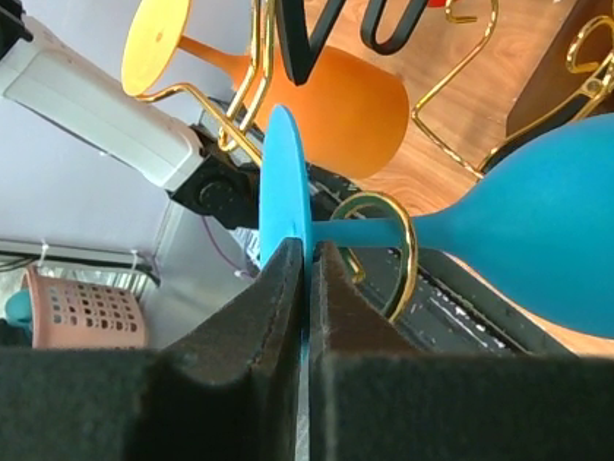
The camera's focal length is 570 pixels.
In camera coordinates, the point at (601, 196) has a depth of 15.2 cm.
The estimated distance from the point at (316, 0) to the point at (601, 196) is 61.3 cm.
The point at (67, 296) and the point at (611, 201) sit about 85.1 cm from each other.
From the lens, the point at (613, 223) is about 15.0 cm away.
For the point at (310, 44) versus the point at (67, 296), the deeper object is the point at (67, 296).
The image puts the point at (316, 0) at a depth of 69.2 cm.
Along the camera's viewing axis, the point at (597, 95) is 34.3 cm out.
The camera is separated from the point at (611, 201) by 15.1 cm.
